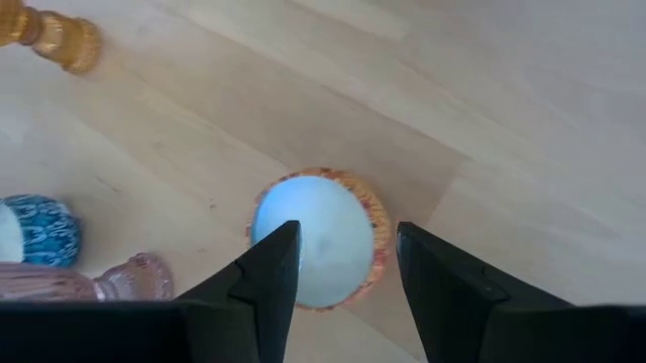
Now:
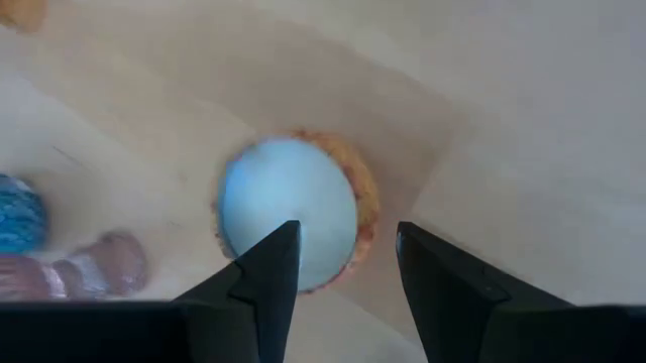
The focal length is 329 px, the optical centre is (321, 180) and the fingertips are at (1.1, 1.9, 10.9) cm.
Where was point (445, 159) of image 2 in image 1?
[446, 197]
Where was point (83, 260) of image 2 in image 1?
[115, 278]
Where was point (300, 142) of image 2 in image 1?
[325, 179]
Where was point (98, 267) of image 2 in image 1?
[130, 285]
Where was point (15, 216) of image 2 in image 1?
[55, 235]
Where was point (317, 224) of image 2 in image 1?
[339, 248]
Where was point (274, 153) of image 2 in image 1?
[302, 187]
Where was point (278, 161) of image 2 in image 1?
[309, 196]
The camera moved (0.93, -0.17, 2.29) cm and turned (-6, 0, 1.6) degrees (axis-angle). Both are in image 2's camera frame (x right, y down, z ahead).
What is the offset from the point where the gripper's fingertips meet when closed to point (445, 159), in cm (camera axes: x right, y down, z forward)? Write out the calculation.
Match in image 1: (446, 197)
Lens distortion: small
Corrected for the turn = (446, 197) rotated by (6, 0, -1.6) degrees = (446, 159)
Parallax in x = 446 - 445 = 1 px, too small to triangulate
Estimated depth ≈ 13.0 cm
Right of the camera = (x - centre x) · depth / focal length = (445 - 321) · 13.0 / 329 = 4.9 cm
Down from the camera = (y - centre y) · depth / focal length = (159 - 180) · 13.0 / 329 = -0.8 cm
Offset = (right, down, depth) - fingertips = (4.9, -0.8, 13.0) - (1.1, 1.9, 10.9) = (3.8, -2.7, 2.1) cm
Between the fingers? no
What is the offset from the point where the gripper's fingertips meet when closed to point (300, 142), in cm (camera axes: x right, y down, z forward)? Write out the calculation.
Match in image 1: (325, 179)
Lens distortion: small
Corrected for the turn = (325, 179) rotated by (6, 0, -1.6) degrees = (325, 144)
Parallax in x = 325 - 300 = 25 px
Pixels from centre = 325 - 321 = 4 px
Depth = (focal length · move right - pixels from centre · move ahead) / parallax = (329 · 0.93 - 4 · 2.29) / 25 = (305.97 - 9.16) / 25 = 296.81 / 25 = 11.9 cm
Right of the camera = (x - centre x) · depth / focal length = (300 - 321) · 11.9 / 329 = -0.8 cm
Down from the camera = (y - centre y) · depth / focal length = (142 - 180) · 11.9 / 329 = -1.4 cm
Offset = (right, down, depth) - fingertips = (-0.8, -1.4, 11.9) - (1.1, 1.9, 10.9) = (-1.9, -3.3, 1.0) cm
Between the fingers? no
